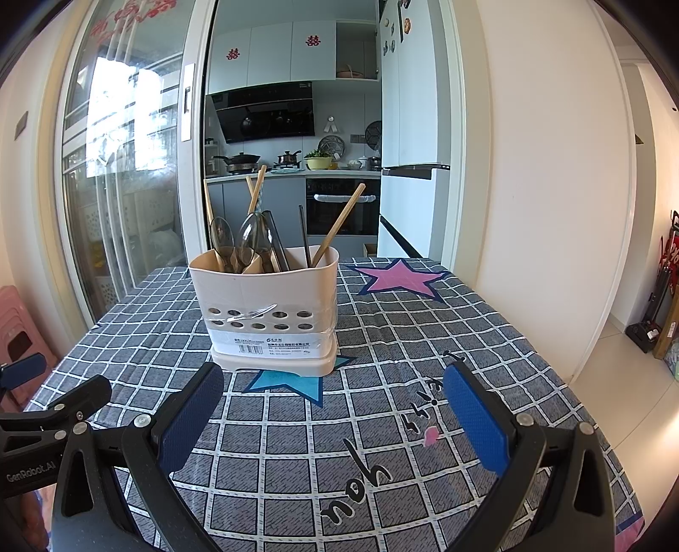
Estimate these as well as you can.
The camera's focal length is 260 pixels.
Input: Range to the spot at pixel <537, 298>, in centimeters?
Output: Depth: 36.9 centimeters.
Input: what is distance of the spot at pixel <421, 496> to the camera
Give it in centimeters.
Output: Roughly 15.0 centimeters.
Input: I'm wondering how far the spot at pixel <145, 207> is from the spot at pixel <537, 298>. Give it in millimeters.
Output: ~1015 millimeters
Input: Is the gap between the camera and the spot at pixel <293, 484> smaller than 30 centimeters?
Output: Yep
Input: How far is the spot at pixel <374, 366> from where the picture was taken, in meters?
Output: 0.301 meters, roughly.
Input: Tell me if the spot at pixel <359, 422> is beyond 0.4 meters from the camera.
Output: Nope
